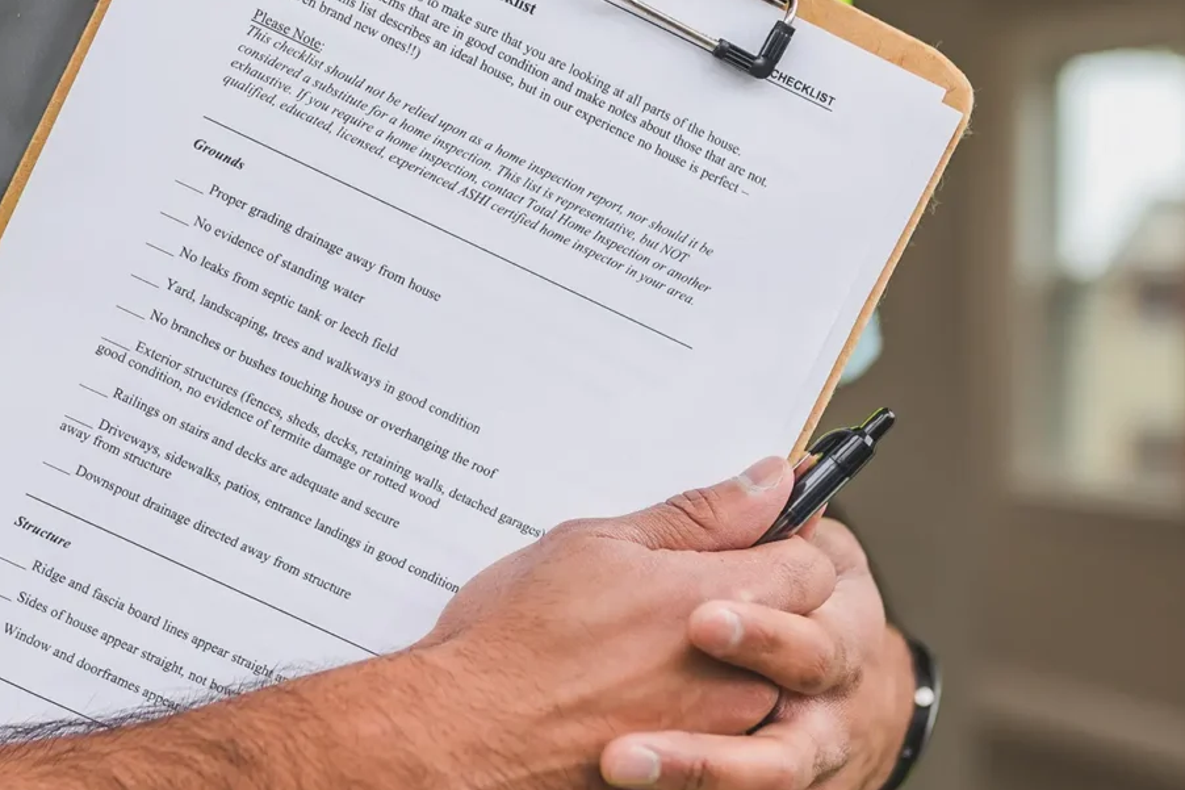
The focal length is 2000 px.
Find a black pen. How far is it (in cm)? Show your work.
Pixel: (829, 472)
Edges: (762, 543), (888, 409)
Apparent size = sqrt((888 - 762)**2 + (543 - 409)**2) = 184 px
Real size ~ 4.4 cm
Distance from the camera = focal length * real size / apparent size = 2000 * 4.4 / 184 = 47.8 cm
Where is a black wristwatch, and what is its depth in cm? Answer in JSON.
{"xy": [916, 717], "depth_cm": 62.6}
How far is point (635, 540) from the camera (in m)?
0.46
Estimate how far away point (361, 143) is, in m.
0.47
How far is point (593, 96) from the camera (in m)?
0.47
